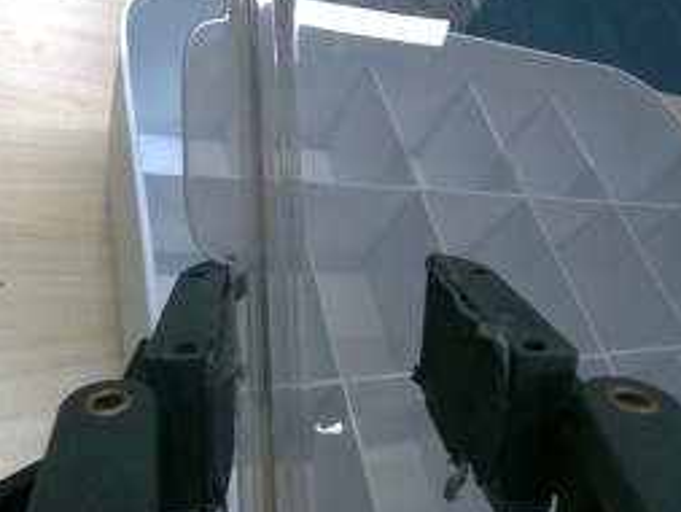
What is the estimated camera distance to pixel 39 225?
22.6cm

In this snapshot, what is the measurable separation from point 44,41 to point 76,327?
0.152m

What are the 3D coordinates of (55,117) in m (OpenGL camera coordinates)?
(-0.130, 0.063, -0.255)

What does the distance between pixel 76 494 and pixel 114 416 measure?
0.041ft

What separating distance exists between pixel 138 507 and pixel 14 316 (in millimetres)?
183

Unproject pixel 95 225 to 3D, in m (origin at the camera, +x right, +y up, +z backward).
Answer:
(-0.103, 0.013, -0.238)

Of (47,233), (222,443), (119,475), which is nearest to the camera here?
(119,475)

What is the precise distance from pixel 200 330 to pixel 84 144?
209 mm

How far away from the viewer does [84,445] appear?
6.0 cm

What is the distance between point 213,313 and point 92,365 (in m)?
0.147

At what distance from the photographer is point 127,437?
2.41 inches

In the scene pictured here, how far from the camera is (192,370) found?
2.84 inches

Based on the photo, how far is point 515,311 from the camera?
0.284 ft

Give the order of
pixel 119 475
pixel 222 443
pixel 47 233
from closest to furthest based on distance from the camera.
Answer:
pixel 119 475, pixel 222 443, pixel 47 233

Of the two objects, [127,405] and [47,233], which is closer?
[127,405]

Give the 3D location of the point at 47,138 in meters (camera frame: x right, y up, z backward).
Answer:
(-0.130, 0.052, -0.247)

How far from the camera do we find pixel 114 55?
29.0 centimetres

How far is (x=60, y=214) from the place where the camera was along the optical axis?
232mm

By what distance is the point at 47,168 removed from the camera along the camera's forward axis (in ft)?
0.787

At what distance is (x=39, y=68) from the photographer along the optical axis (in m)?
0.263

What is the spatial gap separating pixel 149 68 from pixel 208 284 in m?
0.176
